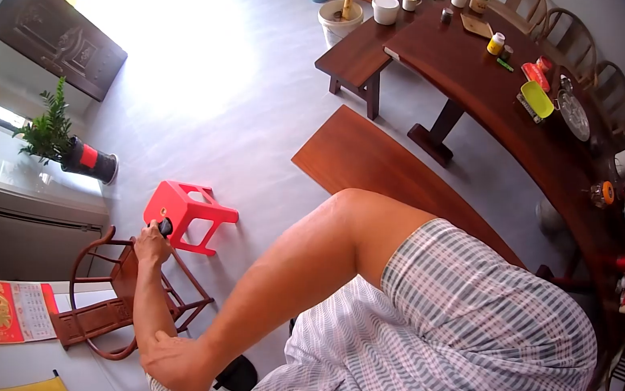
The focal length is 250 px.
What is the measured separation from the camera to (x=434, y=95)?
1626 mm

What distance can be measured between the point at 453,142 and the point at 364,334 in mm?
1424

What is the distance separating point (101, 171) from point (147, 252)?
210.7cm

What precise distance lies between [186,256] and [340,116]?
1325 mm

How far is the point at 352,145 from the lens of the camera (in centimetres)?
101.2

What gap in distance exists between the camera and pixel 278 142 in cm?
163.0

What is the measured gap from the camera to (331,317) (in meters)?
0.328

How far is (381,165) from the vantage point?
3.243 ft

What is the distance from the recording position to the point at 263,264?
233mm

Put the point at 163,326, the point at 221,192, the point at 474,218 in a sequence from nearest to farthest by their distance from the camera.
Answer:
the point at 163,326
the point at 474,218
the point at 221,192

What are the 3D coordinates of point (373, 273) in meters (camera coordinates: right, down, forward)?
(0.056, 0.072, 0.215)

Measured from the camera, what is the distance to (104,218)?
6.342 ft

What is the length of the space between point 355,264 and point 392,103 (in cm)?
174.4

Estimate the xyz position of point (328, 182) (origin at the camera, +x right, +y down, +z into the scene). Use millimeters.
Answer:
(67, -54, 1007)

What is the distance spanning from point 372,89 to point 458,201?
2.549 feet

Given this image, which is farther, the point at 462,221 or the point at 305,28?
the point at 305,28

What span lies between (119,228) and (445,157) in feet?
9.358

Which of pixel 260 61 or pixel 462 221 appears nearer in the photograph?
pixel 462 221

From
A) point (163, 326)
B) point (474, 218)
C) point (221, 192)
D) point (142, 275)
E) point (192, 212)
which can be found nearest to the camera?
point (163, 326)

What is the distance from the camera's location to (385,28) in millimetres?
1203

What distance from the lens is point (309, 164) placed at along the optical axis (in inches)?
40.33

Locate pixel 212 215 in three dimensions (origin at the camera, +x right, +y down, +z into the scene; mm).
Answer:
(-558, 109, 1300)
